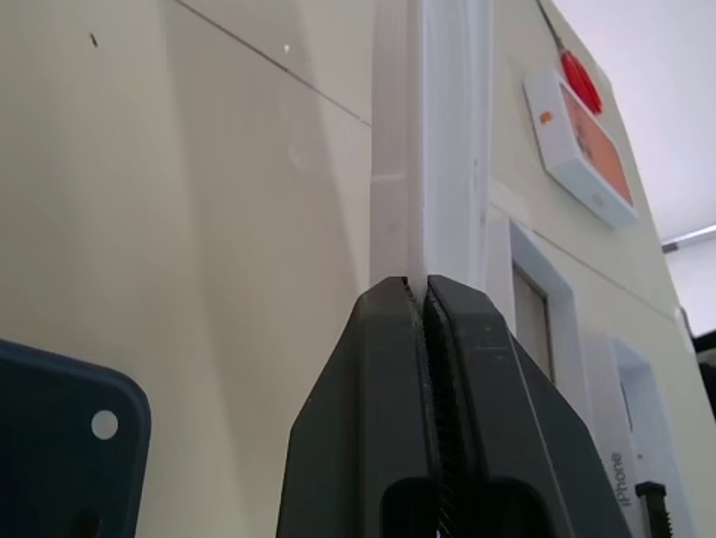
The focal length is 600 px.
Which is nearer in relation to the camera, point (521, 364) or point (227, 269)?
point (521, 364)

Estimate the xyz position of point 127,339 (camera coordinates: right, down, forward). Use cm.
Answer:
(-5.8, 1.8, 15.1)

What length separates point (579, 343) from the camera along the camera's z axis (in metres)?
0.38

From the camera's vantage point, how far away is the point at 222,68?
211mm

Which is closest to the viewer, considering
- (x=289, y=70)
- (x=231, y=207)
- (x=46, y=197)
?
(x=46, y=197)

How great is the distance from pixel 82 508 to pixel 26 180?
7.7 centimetres

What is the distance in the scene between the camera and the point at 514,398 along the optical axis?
0.07 m

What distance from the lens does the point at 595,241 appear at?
0.53m

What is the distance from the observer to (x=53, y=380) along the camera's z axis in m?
0.12

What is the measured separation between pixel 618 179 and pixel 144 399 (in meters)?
0.54

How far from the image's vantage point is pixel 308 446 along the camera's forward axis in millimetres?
64

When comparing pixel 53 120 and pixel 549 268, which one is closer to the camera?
pixel 53 120

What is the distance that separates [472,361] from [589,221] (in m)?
0.51

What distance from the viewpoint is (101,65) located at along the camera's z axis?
6.68 inches

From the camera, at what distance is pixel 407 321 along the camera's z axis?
0.08 metres

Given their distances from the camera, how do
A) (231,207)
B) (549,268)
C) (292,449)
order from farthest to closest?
(549,268) > (231,207) > (292,449)

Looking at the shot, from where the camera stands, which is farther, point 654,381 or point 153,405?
point 654,381

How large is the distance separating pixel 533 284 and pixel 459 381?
0.33 metres

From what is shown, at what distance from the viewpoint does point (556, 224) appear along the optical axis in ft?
1.50

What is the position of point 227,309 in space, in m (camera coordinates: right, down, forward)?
(-0.039, 0.012, 0.177)

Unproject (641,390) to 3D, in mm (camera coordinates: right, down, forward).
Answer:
(209, 90, 438)

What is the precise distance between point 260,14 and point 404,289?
0.631 ft

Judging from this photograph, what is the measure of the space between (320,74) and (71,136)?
13.2 centimetres
